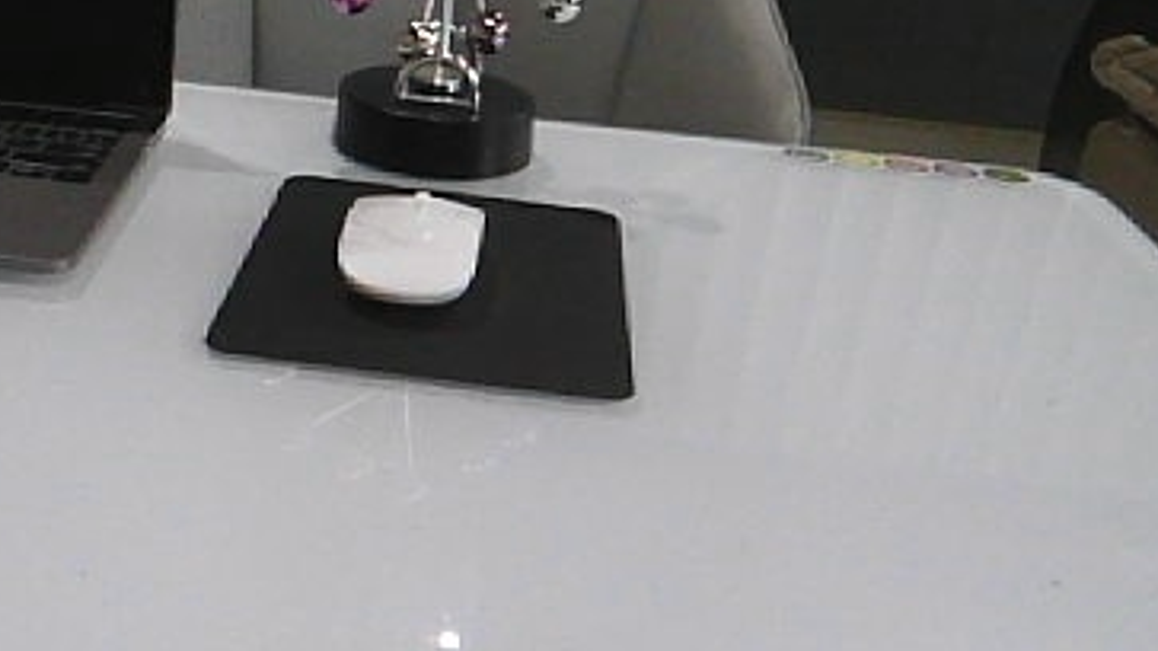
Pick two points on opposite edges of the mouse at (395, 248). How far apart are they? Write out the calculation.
Real size ~ 5.8 cm
Opposite edges: (339, 248), (480, 248)
Size in the image = 480 - 339 = 141 px
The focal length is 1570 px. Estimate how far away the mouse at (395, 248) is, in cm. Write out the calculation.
Depth = focal length * real size / size in the image = 1570 * 5.8 / 141 = 64.6 cm
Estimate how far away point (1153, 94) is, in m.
1.538
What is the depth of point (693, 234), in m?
0.756
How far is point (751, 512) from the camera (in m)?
0.520
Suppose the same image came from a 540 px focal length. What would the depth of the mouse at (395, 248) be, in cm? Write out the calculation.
Depth = focal length * real size / size in the image = 540 * 5.8 / 141 = 22.2 cm
